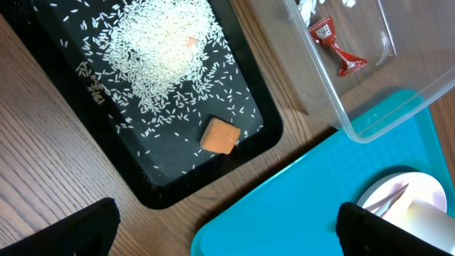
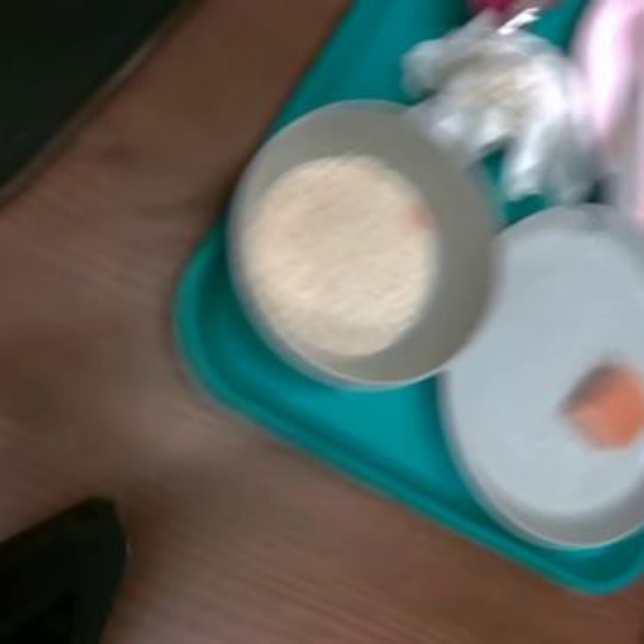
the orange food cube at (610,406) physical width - 4.7 centimeters.
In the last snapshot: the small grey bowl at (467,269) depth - 28.0 centimeters.
